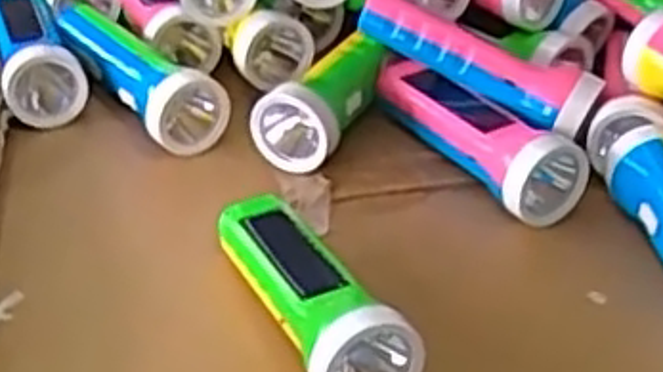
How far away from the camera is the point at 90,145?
2.540 feet

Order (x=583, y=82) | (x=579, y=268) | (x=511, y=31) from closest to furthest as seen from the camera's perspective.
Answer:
(x=579, y=268) < (x=583, y=82) < (x=511, y=31)

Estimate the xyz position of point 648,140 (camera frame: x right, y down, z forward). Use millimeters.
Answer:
(187, -27, 660)

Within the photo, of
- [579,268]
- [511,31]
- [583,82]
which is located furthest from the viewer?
[511,31]

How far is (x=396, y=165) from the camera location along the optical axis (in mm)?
709

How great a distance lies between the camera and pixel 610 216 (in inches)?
25.71

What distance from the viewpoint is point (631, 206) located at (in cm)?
65.5

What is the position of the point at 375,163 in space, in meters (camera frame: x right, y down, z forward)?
(0.028, -0.014, 0.713)

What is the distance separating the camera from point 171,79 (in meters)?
0.736

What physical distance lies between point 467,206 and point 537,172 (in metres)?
0.049

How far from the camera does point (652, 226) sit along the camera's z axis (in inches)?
24.79

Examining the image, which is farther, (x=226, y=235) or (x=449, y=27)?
(x=449, y=27)

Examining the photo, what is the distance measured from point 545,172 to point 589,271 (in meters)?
0.064

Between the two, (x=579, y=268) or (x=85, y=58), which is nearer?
(x=579, y=268)

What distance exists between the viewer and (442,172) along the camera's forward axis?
69.3 centimetres

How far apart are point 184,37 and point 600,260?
0.339 meters

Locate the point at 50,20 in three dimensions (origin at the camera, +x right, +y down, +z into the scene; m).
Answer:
(-0.206, -0.122, 0.837)

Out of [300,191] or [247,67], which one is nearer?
[300,191]

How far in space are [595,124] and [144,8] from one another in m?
0.344

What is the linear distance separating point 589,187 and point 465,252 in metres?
0.084

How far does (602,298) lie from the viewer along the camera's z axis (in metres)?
0.626

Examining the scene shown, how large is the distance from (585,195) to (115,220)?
286mm

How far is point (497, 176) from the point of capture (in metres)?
0.670
